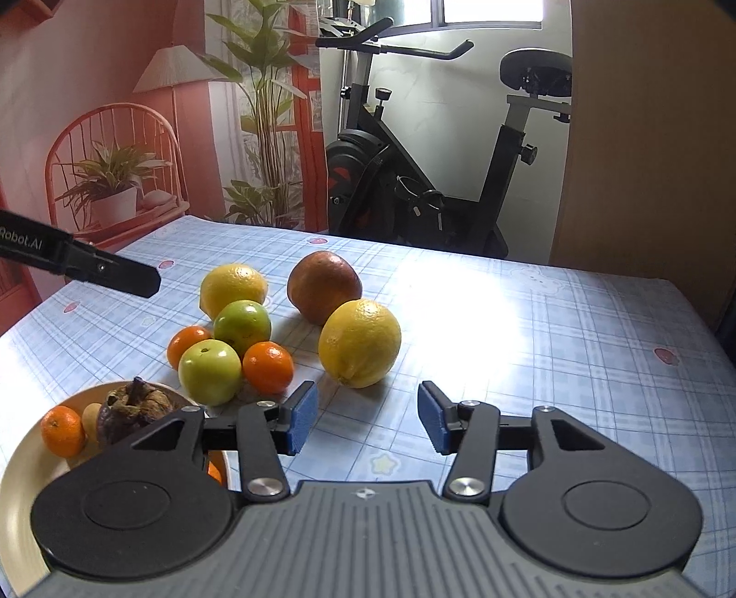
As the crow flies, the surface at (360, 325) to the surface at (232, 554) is 20.5 cm.
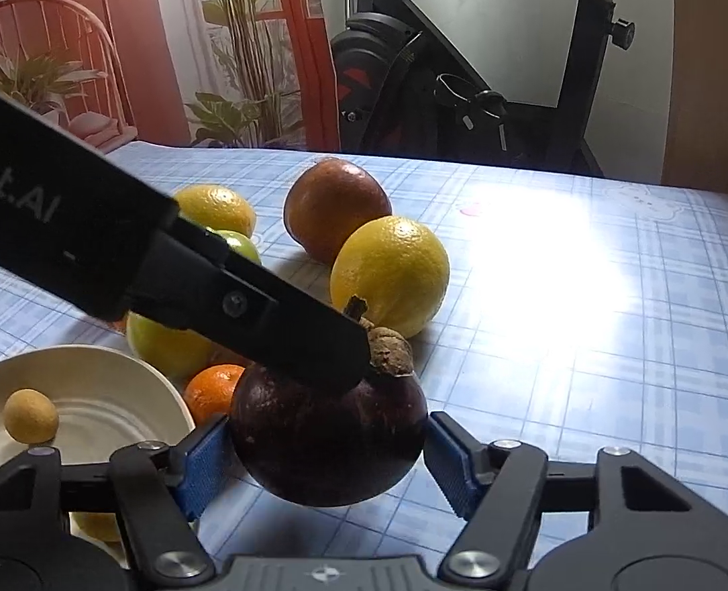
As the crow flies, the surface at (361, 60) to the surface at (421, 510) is 124.6 cm.
